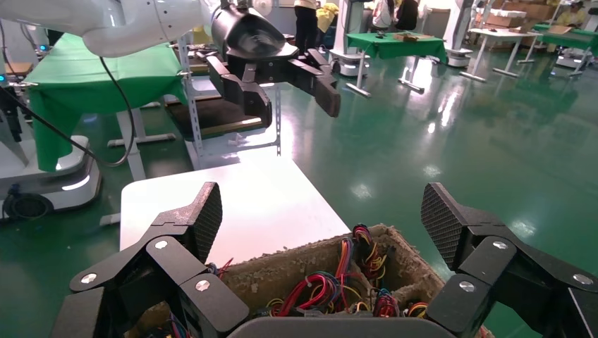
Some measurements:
[request] How far is pixel [463, 83] from where the picture was taken?
[reply] 4.13 metres.
[request] For this image, determine the depth of pixel [520, 130].
[reply] 2.95 metres.
[request] Pixel [489, 101] from pixel [463, 83], distance?
[reply] 0.67 metres.
[request] What depth does the camera see pixel [489, 101] at?
[reply] 3.57 metres.
[request] Between pixel [372, 135] and pixel [103, 108], which is nearer the lens?
[reply] Pixel [103, 108].
[request] Kindly provide the distance between pixel [414, 152] and pixel [520, 130].
[reply] 1.24 metres.
[request] Tell me how far it is between pixel [319, 145] and pixel [103, 108].
[reply] 1.70 metres.
[request] Camera-to-pixel [319, 145] range?
[reply] 2.71 metres.
